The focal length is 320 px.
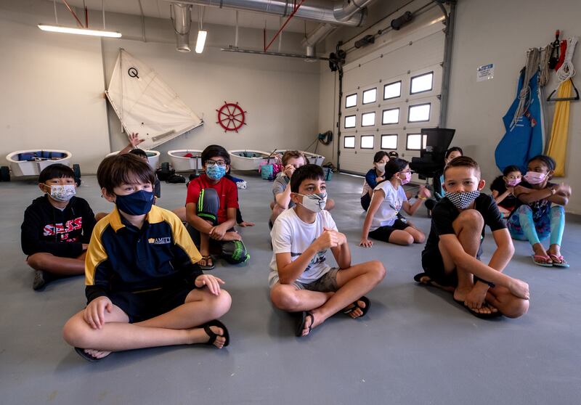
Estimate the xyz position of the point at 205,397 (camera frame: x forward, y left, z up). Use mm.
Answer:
(1035, 277, -638)

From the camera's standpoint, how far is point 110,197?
1292mm

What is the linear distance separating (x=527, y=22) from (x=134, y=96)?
27.0 ft

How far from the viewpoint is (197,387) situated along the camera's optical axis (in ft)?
3.54

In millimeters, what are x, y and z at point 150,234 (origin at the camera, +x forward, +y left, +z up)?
(1336, 591, -137)

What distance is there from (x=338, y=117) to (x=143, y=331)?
28.9 ft

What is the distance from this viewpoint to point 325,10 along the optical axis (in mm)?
6582

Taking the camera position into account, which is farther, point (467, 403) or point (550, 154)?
point (550, 154)

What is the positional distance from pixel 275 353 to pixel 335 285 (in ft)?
1.53

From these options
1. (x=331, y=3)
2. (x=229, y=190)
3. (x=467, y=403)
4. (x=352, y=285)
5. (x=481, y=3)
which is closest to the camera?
(x=467, y=403)

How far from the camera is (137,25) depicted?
26.9 feet

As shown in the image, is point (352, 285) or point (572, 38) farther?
point (572, 38)

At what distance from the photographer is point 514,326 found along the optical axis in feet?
4.76

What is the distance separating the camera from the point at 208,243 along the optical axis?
2404 millimetres

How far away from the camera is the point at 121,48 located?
26.6ft

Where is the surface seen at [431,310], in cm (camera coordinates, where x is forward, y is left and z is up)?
(161, -72, -55)

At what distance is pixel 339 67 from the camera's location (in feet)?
29.2

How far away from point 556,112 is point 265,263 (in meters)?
4.18

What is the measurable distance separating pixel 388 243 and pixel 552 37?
3671mm

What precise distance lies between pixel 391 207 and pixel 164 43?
8355 mm

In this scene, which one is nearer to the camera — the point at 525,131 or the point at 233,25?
the point at 525,131

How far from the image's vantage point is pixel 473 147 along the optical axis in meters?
5.17

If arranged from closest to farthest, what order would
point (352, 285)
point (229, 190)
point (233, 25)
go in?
point (352, 285)
point (229, 190)
point (233, 25)
